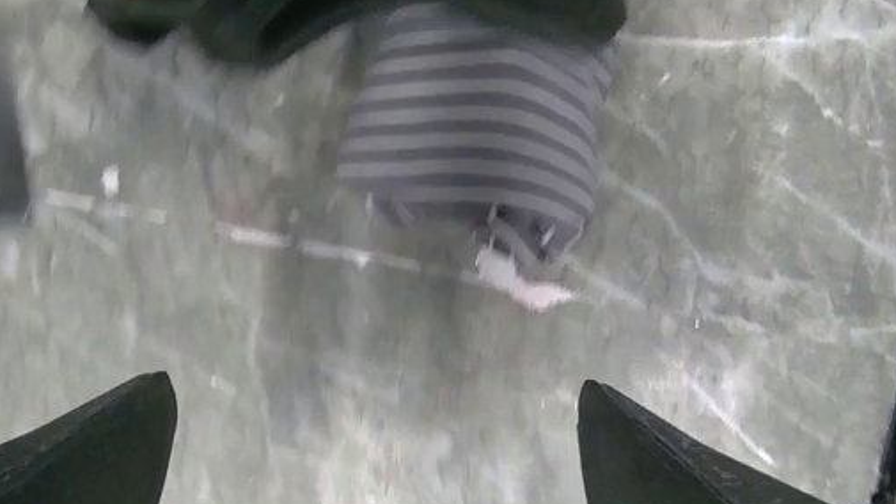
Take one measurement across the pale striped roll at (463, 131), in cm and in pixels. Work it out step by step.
Actual size ≈ 6.5 cm
Opposite edges: (353, 104), (596, 165)
Apparent size = √((596 - 353)² + (165 - 104)²) = 251 px
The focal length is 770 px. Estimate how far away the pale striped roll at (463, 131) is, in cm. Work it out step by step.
Distance = focal length × actual size / apparent size = 770 × 6.5 / 251 = 19.9 cm
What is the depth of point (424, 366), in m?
0.243
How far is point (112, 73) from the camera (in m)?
0.243
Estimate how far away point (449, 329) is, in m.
0.242
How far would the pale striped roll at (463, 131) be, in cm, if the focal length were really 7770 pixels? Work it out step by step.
Distance = focal length × actual size / apparent size = 7770 × 6.5 / 251 = 201.2 cm
